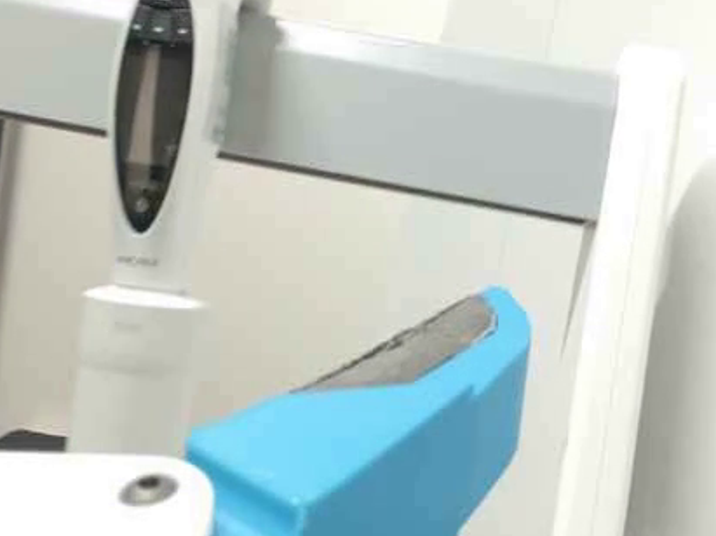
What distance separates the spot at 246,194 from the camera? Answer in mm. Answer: 1035 millimetres
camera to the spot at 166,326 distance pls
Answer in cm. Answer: 22.7 centimetres
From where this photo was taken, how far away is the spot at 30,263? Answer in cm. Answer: 117.1 centimetres
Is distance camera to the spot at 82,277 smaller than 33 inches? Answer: no
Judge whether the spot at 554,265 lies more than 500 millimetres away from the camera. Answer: no
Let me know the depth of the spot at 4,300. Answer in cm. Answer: 118.9 centimetres
